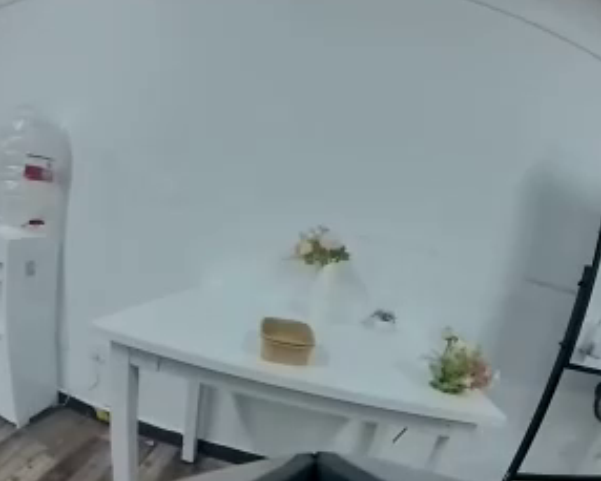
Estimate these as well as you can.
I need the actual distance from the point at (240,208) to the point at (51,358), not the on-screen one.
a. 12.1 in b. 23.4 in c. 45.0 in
c.
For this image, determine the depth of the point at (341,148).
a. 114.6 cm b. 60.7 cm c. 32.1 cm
a.
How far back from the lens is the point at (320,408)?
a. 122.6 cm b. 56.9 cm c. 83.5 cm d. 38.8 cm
b.
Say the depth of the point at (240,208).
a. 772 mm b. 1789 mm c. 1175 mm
c.
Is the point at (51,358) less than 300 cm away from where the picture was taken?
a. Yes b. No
a.
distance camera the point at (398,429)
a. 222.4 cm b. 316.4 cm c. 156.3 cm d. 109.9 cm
d.
